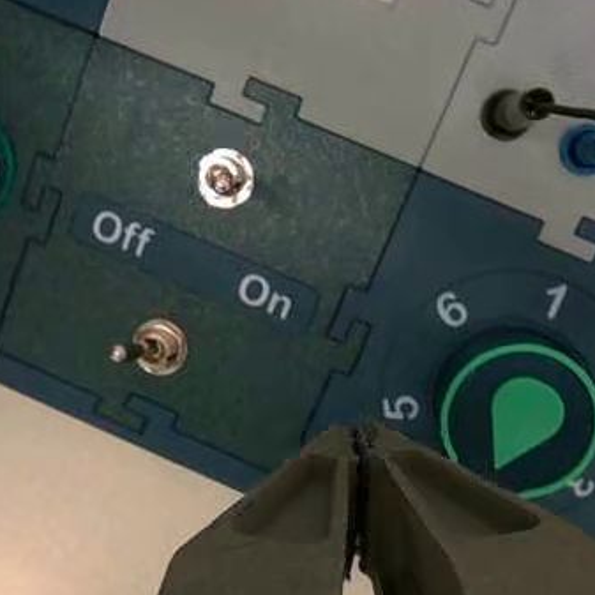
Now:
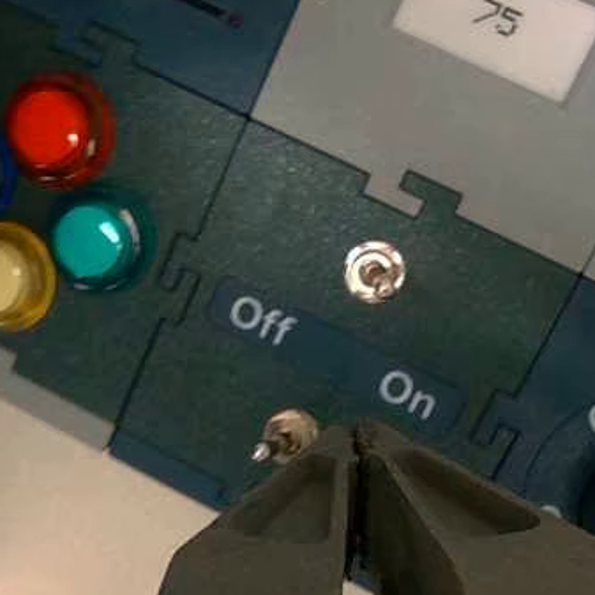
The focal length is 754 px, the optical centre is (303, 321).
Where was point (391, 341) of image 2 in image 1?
[245, 245]
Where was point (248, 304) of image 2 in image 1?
[108, 218]
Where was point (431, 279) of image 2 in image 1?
[278, 182]
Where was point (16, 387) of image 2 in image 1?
out of view
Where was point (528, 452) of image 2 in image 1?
[383, 345]
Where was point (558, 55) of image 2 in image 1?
out of view
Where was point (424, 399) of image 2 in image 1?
[281, 300]
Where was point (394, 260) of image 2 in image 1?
[242, 166]
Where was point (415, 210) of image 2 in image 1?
[259, 116]
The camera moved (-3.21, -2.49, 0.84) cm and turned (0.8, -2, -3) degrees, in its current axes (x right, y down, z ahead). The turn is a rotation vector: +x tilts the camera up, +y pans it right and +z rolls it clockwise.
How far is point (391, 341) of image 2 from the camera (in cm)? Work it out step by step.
Same point in image 1: (245, 245)
Lens distortion: small
Corrected for the turn = (245, 245) rotated by (-0.8, 2, 3) degrees = (275, 254)
Disparity in x = 275 - 391 = -116 px
Pixels from centre = 275 - 303 = -28 px
Depth = (focal length · move right - pixels from centre · move ahead) / disparity = (754 · (-3.21) - (-28) · 0.84) / (-116) = (-2420.34 - (-23.52)) / (-116) = -2396.82 / (-116) = 20.7 cm
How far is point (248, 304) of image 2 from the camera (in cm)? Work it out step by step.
Same point in image 1: (108, 218)
Lens distortion: small
Corrected for the turn = (108, 218) rotated by (-0.8, 2, 3) degrees = (141, 220)
Disparity in x = 141 - 248 = -107 px
Pixels from centre = 141 - 303 = -162 px
Depth = (focal length · move right - pixels from centre · move ahead) / disparity = (754 · (-3.21) - (-162) · 0.84) / (-107) = (-2420.34 - (-136.08)) / (-107) = -2284.26 / (-107) = 21.3 cm
